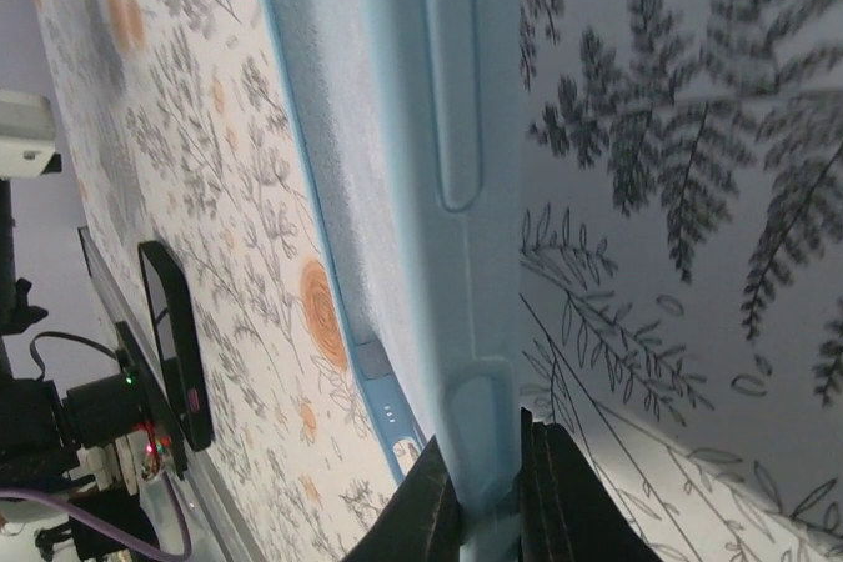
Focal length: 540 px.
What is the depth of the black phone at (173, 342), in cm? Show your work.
Actual size ≈ 15.7 cm
Opposite edges: (156, 241), (191, 448)
Size in pixels = √((191 − 156)² + (448 − 241)²) = 210 px
Depth = focal length × actual size / size in pixels = 540 × 15.7 / 210 = 40.4 cm
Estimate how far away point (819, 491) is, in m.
0.078
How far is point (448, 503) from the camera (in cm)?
6.7
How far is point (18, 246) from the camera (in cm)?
68.9
